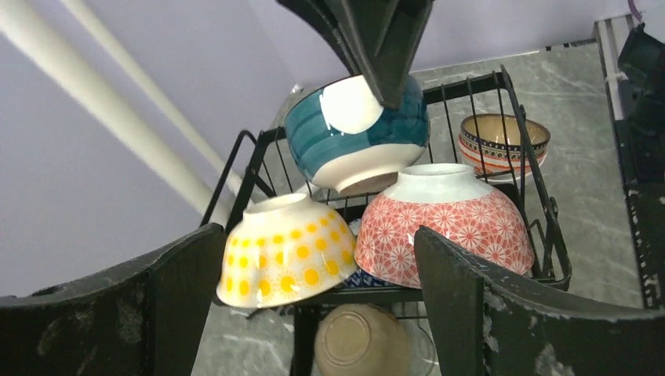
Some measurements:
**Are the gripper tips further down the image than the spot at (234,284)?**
No

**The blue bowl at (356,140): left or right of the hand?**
Right

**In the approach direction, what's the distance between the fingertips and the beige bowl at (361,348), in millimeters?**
17 mm

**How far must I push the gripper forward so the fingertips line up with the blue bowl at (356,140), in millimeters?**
84 mm

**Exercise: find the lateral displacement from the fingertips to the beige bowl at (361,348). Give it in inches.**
1.5 in to the right

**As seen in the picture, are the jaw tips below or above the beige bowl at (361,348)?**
Above

